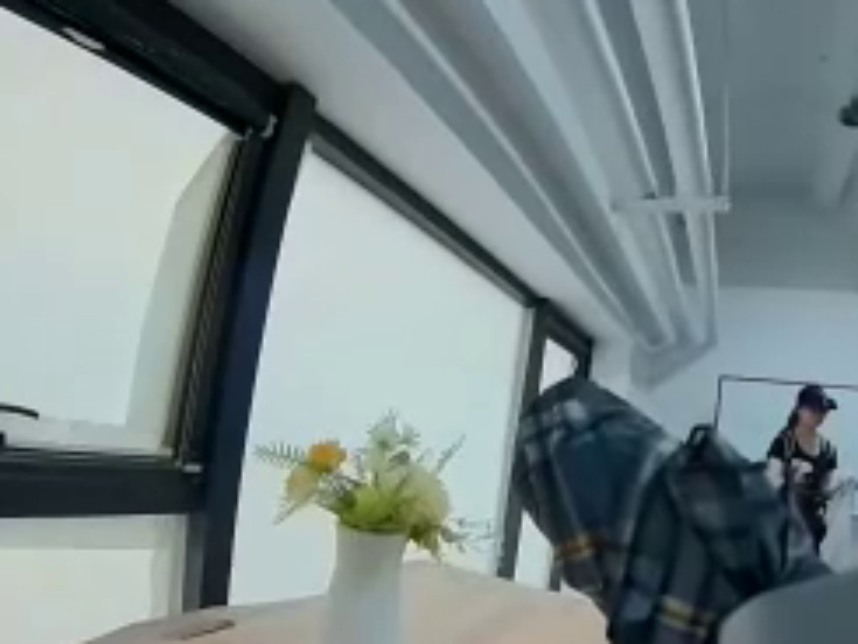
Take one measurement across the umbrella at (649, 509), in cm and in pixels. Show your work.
Actual size ≈ 6.9 cm
Edges: (567, 582), (728, 441)
Size in the image = √((728 - 567)² + (582 - 441)²) = 214 px
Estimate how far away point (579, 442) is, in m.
0.180
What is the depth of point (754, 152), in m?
3.026
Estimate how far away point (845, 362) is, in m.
2.976
